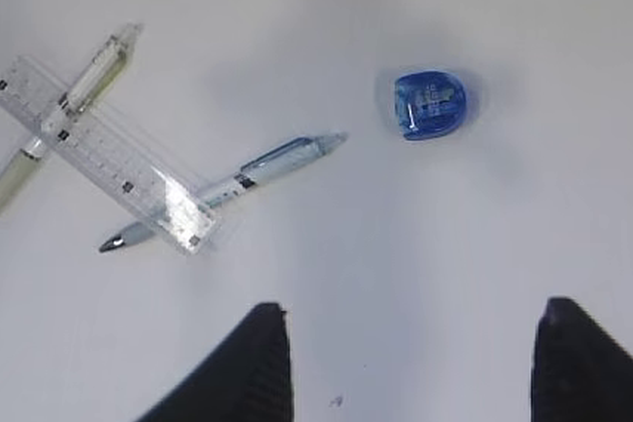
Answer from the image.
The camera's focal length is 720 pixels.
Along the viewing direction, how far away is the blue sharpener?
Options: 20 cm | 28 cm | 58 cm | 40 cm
40 cm
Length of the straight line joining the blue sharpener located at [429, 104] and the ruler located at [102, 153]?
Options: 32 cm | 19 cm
19 cm
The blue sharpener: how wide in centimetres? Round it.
4 cm
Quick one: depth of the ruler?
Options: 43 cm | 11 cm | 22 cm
43 cm
